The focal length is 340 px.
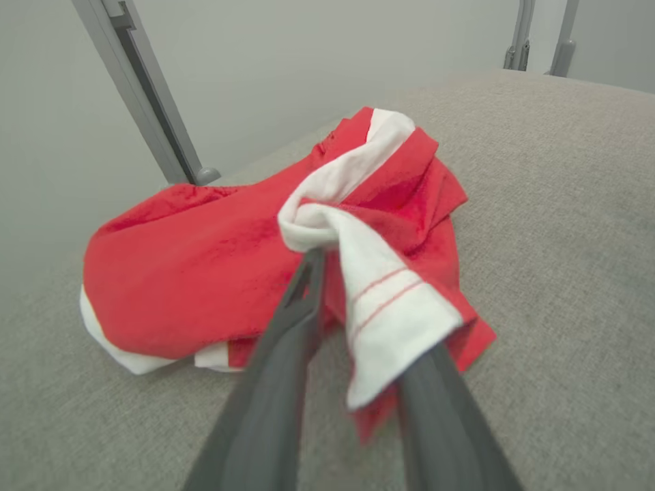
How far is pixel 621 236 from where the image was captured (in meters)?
0.192

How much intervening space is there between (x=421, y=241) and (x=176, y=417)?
0.140m

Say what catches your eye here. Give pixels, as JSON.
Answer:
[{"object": "white hem", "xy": [388, 321]}]

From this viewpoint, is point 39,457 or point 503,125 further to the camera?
point 503,125

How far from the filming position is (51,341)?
21.1 centimetres

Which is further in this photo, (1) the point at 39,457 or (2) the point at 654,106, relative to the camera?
(2) the point at 654,106

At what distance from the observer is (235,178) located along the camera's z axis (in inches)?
13.27

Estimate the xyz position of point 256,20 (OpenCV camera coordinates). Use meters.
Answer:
(-0.116, -0.369, 0.543)

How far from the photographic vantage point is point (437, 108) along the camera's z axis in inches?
14.63

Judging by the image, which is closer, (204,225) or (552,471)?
(552,471)

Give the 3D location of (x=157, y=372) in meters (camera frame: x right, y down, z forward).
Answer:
(-0.086, 0.064, 0.179)

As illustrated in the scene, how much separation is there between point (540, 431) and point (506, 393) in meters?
0.018

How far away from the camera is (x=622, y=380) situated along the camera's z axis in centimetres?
13.7

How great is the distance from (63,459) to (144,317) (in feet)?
0.241

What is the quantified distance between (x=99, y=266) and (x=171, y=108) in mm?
435

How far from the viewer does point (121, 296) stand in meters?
0.165

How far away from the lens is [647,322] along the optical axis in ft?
0.502

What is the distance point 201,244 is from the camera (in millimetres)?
177
